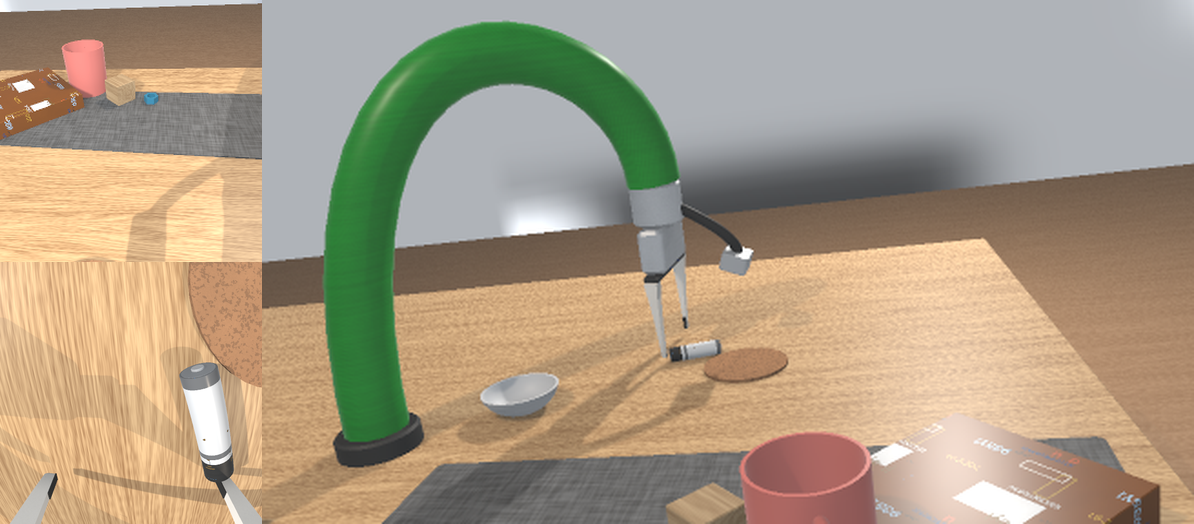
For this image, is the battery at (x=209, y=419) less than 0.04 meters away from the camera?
nope
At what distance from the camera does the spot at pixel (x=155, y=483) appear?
0.129 meters
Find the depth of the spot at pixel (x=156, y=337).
0.097 meters
